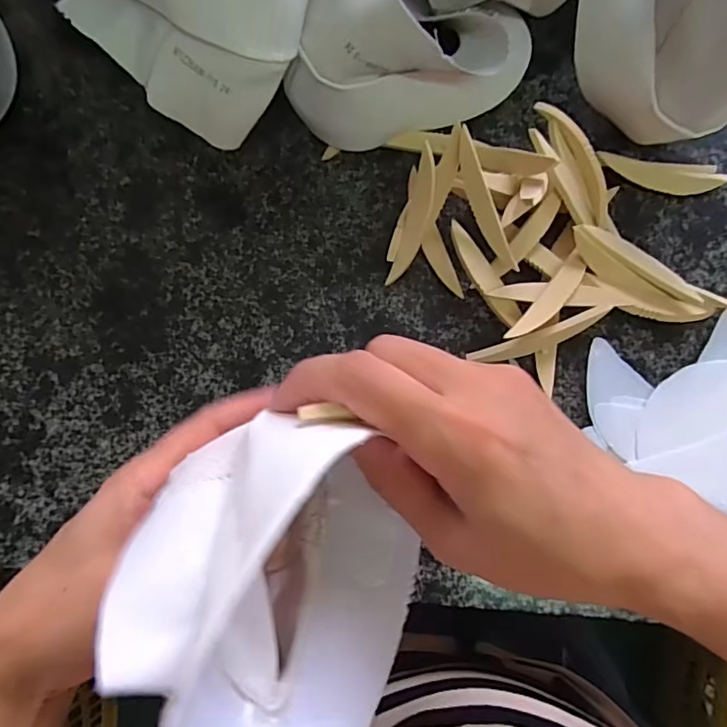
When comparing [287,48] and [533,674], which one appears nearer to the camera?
[287,48]

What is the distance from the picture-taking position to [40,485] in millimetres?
300

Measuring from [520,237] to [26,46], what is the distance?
1.086 feet

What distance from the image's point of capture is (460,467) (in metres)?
0.170

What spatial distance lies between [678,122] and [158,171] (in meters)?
0.295

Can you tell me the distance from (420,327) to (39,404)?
22.5cm

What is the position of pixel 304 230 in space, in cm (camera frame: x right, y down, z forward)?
(-3.6, -8.1, 32.4)

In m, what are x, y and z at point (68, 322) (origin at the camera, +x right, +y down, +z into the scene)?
(-0.174, -0.024, 0.313)

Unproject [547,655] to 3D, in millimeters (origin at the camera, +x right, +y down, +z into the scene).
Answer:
(128, 202, 369)

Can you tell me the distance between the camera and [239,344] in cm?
31.3

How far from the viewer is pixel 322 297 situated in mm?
318

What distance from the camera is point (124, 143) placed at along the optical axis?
329 mm

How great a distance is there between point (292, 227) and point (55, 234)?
0.142 meters

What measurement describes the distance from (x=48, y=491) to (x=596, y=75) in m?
0.394

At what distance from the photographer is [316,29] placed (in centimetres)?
25.4

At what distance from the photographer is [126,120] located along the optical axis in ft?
1.088

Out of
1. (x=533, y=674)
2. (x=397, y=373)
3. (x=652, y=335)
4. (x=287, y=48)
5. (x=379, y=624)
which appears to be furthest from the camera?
(x=533, y=674)

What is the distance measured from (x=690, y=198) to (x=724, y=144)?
0.141 ft

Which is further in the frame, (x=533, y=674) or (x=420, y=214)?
(x=533, y=674)

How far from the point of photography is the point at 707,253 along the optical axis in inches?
12.72

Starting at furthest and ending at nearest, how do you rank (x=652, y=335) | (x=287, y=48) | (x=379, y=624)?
(x=652, y=335) > (x=287, y=48) > (x=379, y=624)

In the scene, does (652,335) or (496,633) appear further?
(496,633)

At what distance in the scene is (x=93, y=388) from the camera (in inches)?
12.13
